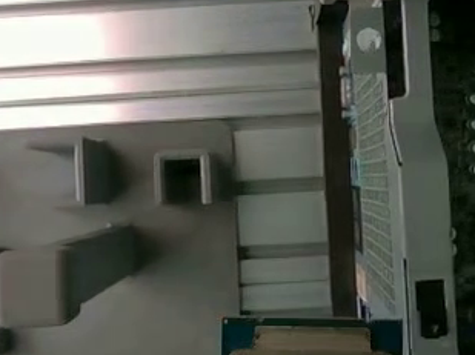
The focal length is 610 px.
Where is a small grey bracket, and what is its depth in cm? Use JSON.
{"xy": [186, 175], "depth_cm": 36.4}
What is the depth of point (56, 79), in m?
0.38
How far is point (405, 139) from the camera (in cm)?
21.6
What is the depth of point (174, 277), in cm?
37.1
